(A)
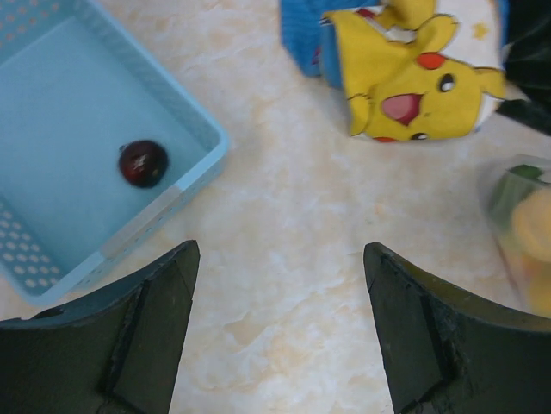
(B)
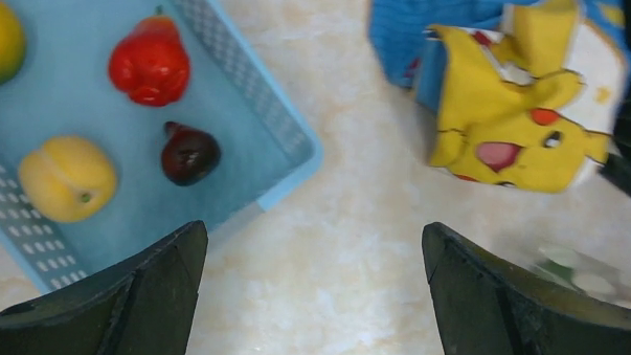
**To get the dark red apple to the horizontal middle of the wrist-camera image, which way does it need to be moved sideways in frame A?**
right

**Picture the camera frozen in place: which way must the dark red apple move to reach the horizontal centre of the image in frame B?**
right

